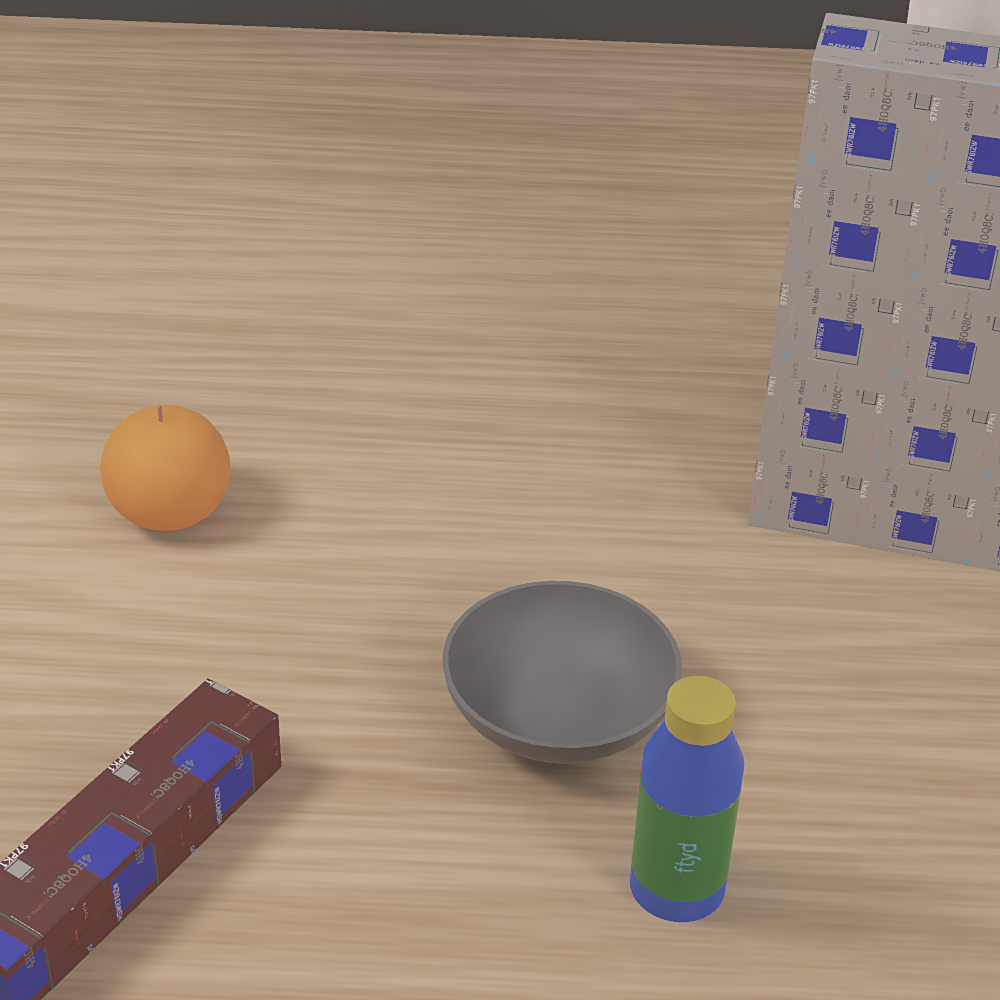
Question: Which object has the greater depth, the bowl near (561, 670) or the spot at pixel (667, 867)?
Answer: The bowl near (561, 670)

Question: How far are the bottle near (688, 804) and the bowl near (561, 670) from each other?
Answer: 0.187 metres

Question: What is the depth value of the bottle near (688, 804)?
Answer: 0.883 metres

